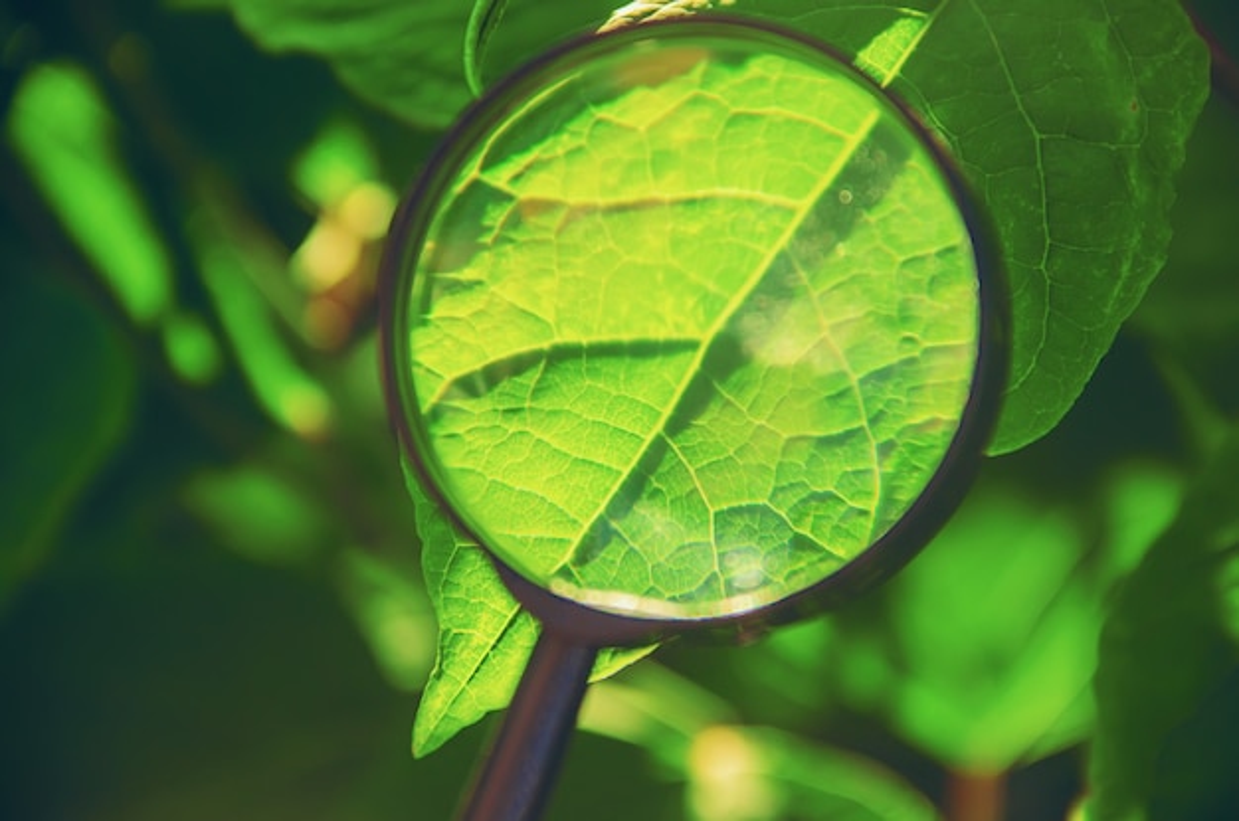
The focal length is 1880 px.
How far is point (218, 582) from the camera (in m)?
0.341
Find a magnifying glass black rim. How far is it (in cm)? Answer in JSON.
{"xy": [796, 602], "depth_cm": 21.3}
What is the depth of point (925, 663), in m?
0.299
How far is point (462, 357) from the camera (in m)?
0.223
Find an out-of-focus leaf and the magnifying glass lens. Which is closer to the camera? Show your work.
Out-of-focus leaf: at (1004, 622), depth: about 29.3 cm
Magnifying glass lens: at (687, 323), depth: about 22.2 cm
Comparison: 22.2 < 29.3
Answer: magnifying glass lens
